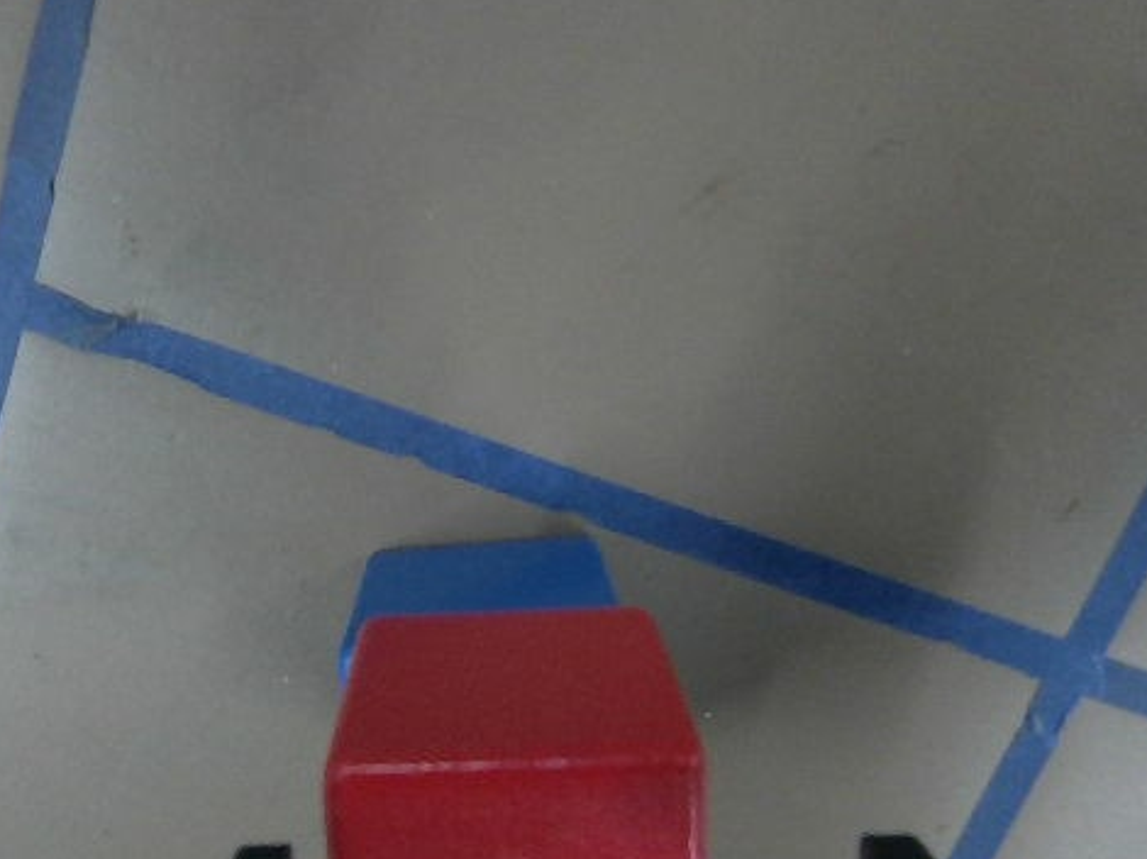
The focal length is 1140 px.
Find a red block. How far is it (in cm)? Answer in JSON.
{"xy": [518, 772], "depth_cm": 14.0}
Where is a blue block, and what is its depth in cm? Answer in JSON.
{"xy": [528, 572], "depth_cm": 21.9}
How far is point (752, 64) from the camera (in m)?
0.212
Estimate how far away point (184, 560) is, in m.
0.237
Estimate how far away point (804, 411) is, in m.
0.230
